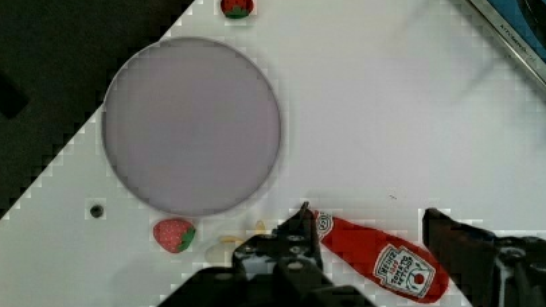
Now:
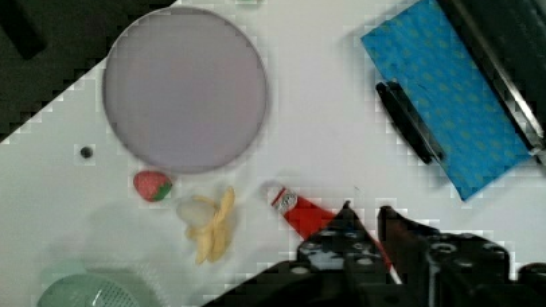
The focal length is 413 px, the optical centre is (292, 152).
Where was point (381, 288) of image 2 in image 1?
on the gripper
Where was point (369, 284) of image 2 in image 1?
on the gripper
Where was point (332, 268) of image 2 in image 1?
on the gripper
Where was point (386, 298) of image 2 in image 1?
on the gripper
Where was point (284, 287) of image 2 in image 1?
on the gripper
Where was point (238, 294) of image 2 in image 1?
on the gripper
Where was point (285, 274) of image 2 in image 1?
on the gripper
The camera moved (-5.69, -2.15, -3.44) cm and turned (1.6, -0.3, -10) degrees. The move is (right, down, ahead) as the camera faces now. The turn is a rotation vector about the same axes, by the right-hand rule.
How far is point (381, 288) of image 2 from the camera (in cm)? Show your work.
Same point in image 1: it moves with the camera, so can't triangulate
Depth ≈ 8.5 cm
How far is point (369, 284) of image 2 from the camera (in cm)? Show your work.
Same point in image 1: it moves with the camera, so can't triangulate
Depth ≈ 8.7 cm
